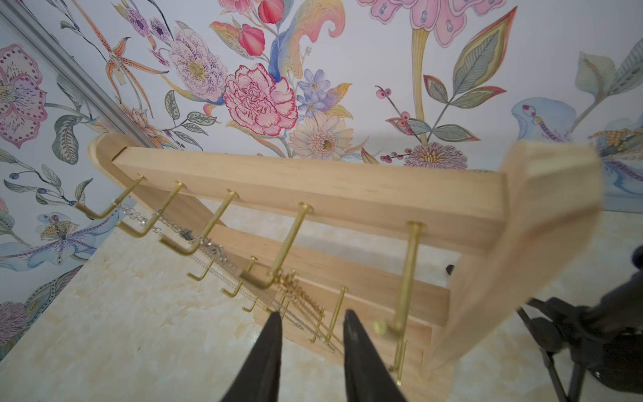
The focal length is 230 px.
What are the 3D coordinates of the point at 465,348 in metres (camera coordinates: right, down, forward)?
(0.075, 0.071, 0.127)

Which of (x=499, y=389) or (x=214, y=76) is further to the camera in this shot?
(x=214, y=76)

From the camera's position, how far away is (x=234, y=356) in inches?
12.77

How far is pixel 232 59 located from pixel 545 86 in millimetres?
404

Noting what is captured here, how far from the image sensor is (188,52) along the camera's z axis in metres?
0.371

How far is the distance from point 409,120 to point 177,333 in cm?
46.6

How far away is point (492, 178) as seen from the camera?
67 mm

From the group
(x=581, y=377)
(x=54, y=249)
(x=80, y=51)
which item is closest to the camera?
(x=581, y=377)

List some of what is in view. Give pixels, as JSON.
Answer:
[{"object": "microphone", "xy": [614, 354]}]

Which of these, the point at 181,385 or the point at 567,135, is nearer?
the point at 567,135

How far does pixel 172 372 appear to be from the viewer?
1.092 feet

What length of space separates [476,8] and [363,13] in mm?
109

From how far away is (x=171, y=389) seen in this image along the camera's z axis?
1.051ft

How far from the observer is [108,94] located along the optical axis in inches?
21.17

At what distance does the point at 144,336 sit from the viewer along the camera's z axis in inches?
14.83

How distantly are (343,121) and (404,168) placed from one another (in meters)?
0.316

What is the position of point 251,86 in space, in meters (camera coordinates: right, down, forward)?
(-0.119, -0.180, 0.384)

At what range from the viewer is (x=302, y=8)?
0.272m
